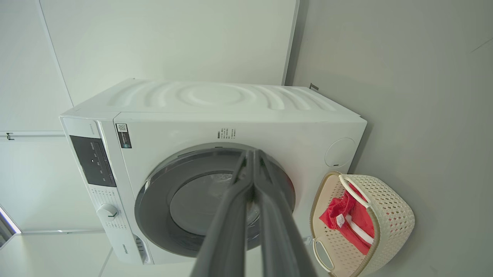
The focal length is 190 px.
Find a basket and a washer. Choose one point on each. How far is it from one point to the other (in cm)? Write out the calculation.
Basket: at (389, 211), depth ≈ 40.8 cm
Washer: at (161, 135), depth ≈ 45.6 cm
Offset across the image ≈ 54.8 cm
Depth offset = 45.6 - 40.8 = 4.8 cm
Straight-line distance = sqrt(offset across the image^2 + depth offset^2) = sqrt(54.8^2 + 4.8^2) = 55.0 cm
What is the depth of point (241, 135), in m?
0.50
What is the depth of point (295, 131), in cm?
50.0
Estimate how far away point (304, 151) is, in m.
0.53
